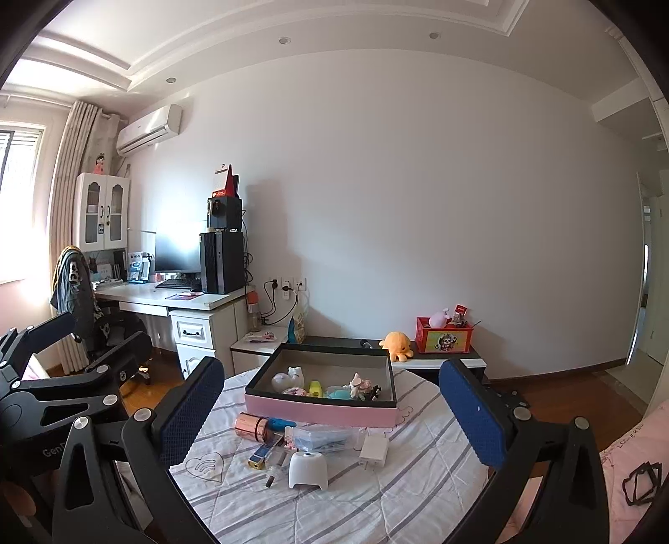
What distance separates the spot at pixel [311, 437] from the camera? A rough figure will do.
33 cm.
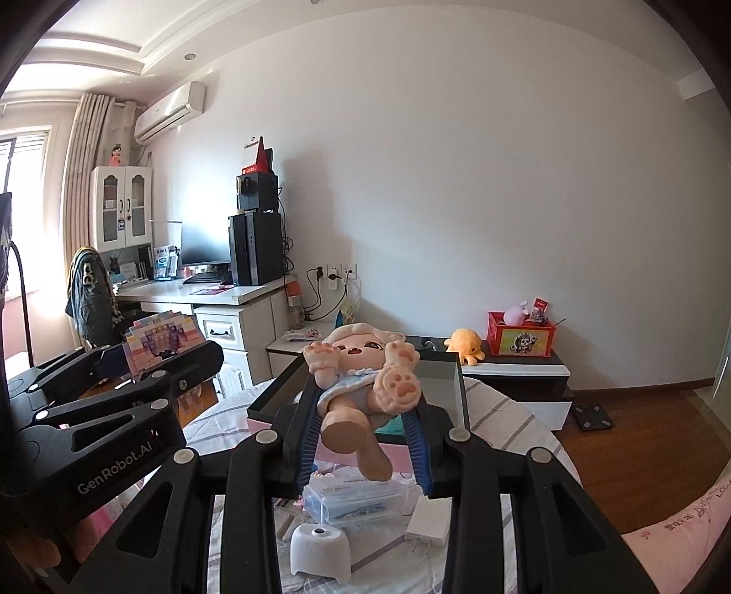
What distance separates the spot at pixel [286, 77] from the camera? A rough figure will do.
129 cm.
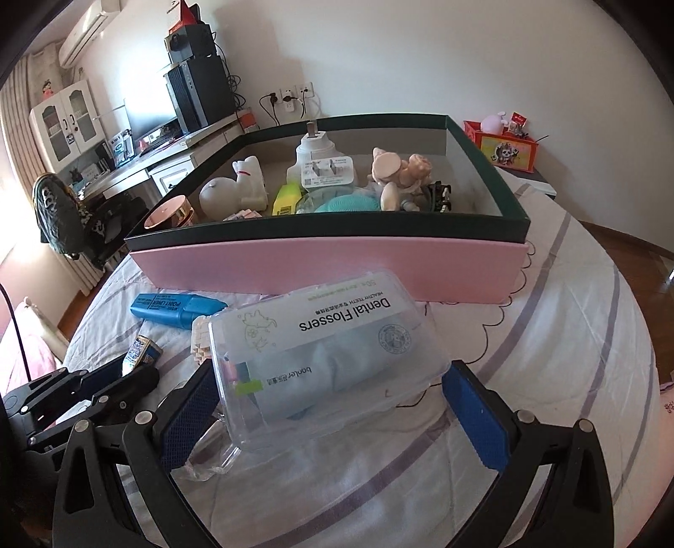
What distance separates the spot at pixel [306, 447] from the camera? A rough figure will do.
10 cm.
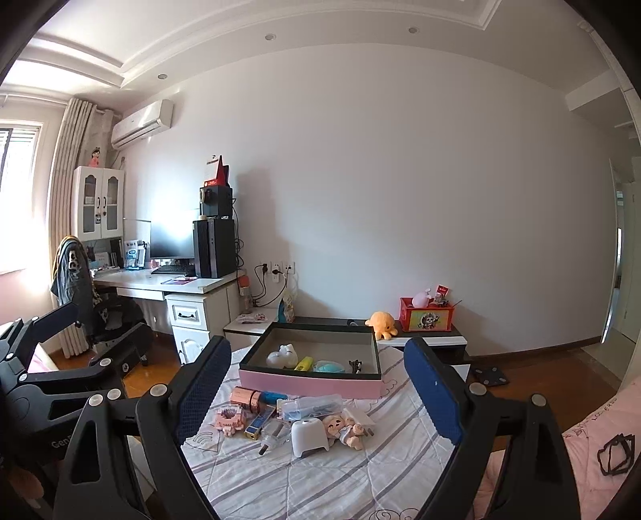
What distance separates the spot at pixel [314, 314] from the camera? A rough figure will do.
171 cm.
